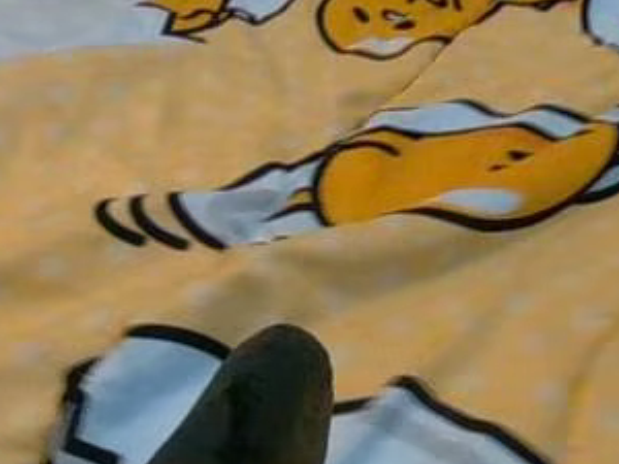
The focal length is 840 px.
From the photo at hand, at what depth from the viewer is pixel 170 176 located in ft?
1.37

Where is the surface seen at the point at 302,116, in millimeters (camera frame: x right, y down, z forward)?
(-3, -61, 463)

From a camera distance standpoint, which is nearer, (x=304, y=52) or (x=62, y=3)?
(x=304, y=52)

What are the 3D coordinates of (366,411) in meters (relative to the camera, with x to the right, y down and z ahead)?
(0.020, 0.064, 0.294)

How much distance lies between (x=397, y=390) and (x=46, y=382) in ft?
0.43

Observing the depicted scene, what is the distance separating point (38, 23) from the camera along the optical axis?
642 millimetres

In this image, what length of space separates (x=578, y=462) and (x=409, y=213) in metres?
0.13

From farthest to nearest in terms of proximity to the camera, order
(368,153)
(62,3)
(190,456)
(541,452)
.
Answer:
(62,3), (368,153), (541,452), (190,456)

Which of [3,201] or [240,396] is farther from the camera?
[3,201]

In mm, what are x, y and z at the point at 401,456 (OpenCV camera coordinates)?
(31, 76, 278)

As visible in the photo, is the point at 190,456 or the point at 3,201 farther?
the point at 3,201

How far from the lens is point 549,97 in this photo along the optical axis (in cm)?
45.3

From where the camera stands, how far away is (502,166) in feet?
1.31

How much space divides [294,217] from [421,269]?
2.67 inches

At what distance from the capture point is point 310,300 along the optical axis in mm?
330

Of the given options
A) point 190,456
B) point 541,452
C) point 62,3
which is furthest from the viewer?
point 62,3

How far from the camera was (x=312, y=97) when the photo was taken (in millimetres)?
481

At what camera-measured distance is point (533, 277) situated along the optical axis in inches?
13.08

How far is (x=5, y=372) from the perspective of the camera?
0.34 m

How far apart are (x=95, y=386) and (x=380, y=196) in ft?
0.49

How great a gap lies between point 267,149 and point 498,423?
0.675 feet

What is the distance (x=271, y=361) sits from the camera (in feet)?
0.31

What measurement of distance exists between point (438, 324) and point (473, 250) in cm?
4.3
